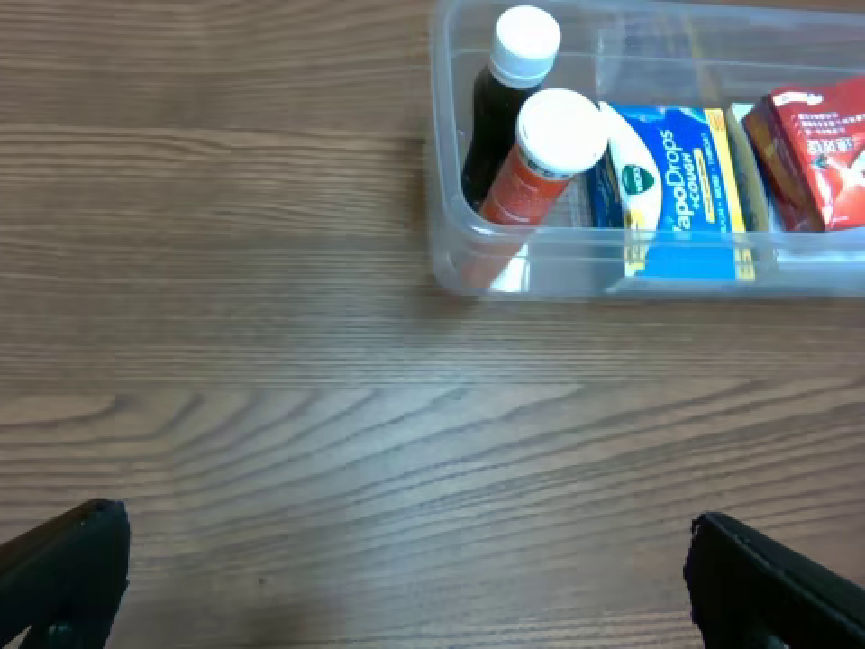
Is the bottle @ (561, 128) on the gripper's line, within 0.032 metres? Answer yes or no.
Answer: No
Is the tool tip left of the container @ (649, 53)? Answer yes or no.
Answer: Yes
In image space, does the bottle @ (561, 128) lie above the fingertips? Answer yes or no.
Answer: Yes
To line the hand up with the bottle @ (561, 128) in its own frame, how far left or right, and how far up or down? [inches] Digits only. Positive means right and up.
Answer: (2.2, 1.7)
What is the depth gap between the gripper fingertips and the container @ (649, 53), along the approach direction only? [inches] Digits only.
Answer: 10.9
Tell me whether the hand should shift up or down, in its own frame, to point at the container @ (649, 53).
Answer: up
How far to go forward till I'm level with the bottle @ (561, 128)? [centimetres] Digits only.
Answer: 15.1
